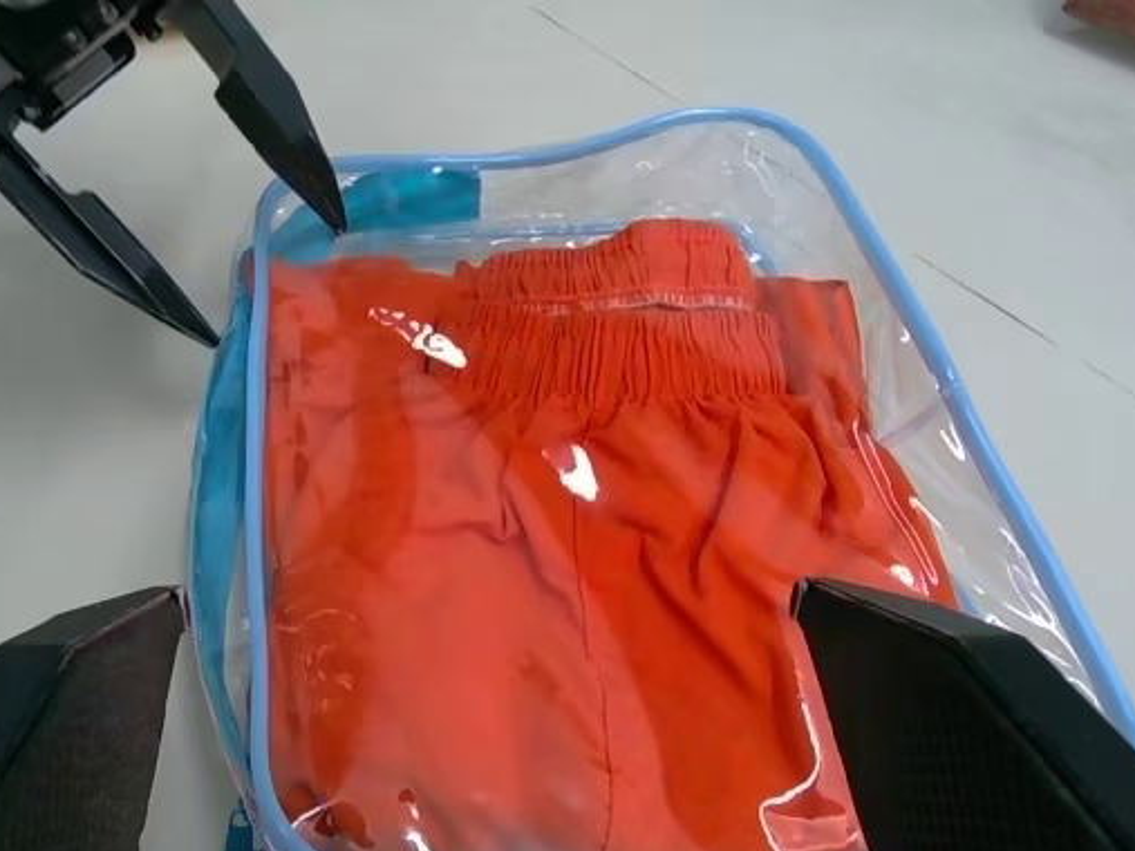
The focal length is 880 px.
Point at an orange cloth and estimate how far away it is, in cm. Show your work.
Location: (563, 471)
Edges: (273, 552), (933, 541)
Apparent size = √((933 − 273)² + (552 − 541)²) = 660 px
Real size ≈ 16.0 cm
Depth = focal length × real size ÷ apparent size = 880 × 16.0 ÷ 660 = 21.3 cm
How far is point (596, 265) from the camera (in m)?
0.256
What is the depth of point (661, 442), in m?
0.218
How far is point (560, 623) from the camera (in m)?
0.191
